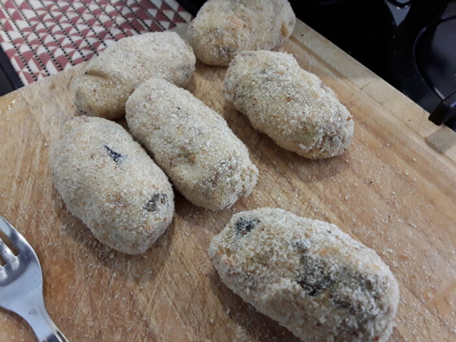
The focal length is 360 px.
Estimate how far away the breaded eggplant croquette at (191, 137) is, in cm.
19.3
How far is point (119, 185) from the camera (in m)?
0.158
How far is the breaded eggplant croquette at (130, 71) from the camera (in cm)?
22.2
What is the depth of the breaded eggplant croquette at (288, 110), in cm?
20.7
